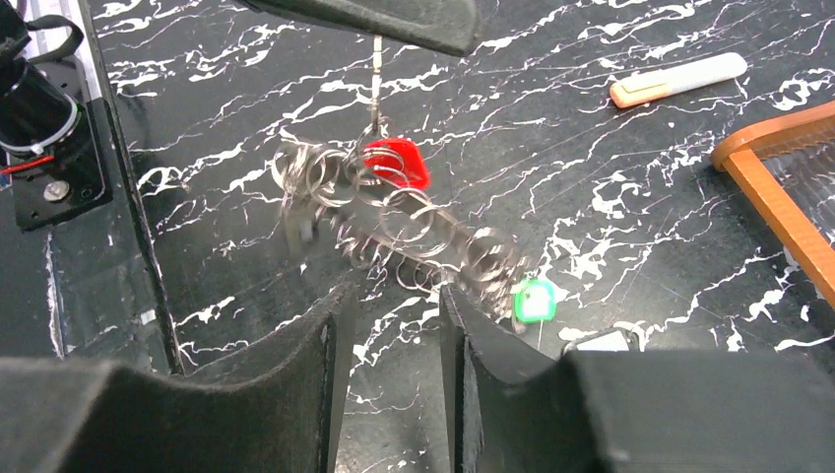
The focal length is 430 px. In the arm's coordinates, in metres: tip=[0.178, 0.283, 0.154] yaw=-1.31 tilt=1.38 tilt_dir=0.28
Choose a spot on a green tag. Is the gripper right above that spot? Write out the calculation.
Green tag: pixel (535, 300)
Going straight down, the gripper lands at: (418, 375)
Offset right in the picture: about 0.079 m
Offset up in the picture: about 0.047 m
Picture right, in the arm's axes = (cos(yaw), sin(yaw)) = (cos(-1.31), sin(-1.31)) = (0.258, -0.966)
Picture up, in the arm's axes = (-sin(yaw), cos(yaw)) = (0.966, 0.258)
Move = offset right * picture right + offset up * picture up = 0.079 * (0.258, -0.966) + 0.047 * (0.966, 0.258) = (0.066, -0.064) m
Target = tip + move = (0.178, 0.283) + (0.066, -0.064) = (0.244, 0.219) m
Distance to move = sqrt(0.066^2 + (-0.064)^2) = 0.092 m
Lined up (within 0.02 m)? 0.092 >= 0.02, so no
